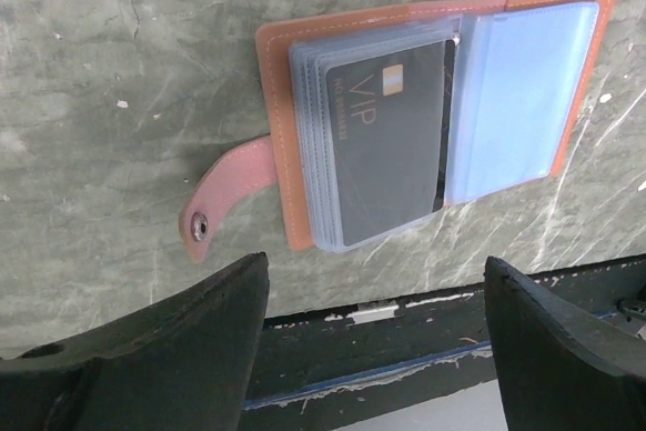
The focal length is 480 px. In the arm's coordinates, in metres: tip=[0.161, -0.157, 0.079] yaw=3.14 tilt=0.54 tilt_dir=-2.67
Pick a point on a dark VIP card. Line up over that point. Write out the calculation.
Dark VIP card: at (390, 146)
Where the gripper would land: (311, 173)
Offset right in the image ≈ 0.033 m
Offset up in the image ≈ 0.006 m
Image right, in the arm's axes = (cos(yaw), sin(yaw)) = (cos(3.14), sin(3.14)) = (-1.000, 0.002)
Image up, in the arm's axes = (-sin(yaw), cos(yaw)) = (-0.002, -1.000)
Move = offset right × image right + offset up × image up = 0.033 × (-1.000, 0.002) + 0.006 × (-0.002, -1.000) = (-0.033, -0.006) m
New position = tip + move = (0.161, -0.157) + (-0.033, -0.006) = (0.128, -0.163) m
Length of the move = √((-0.033)² + (-0.006)²) = 0.034 m
Lined up before the move (within 0.02 m)? 0.034 ≥ 0.02, so no
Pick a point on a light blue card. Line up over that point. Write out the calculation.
Light blue card: at (518, 93)
Where the gripper would land: (311, 173)
Offset right in the image ≈ 0.101 m
Offset up in the image ≈ 0.014 m
Image right, in the arm's axes = (cos(yaw), sin(yaw)) = (cos(3.14), sin(3.14)) = (-1.000, 0.002)
Image up, in the arm's axes = (-sin(yaw), cos(yaw)) = (-0.002, -1.000)
Move = offset right × image right + offset up × image up = 0.101 × (-1.000, 0.002) + 0.014 × (-0.002, -1.000) = (-0.101, -0.014) m
New position = tip + move = (0.161, -0.157) + (-0.101, -0.014) = (0.060, -0.171) m
Length of the move = √((-0.101)² + (-0.014)²) = 0.102 m
Lined up before the move (within 0.02 m)? 0.102 ≥ 0.02, so no
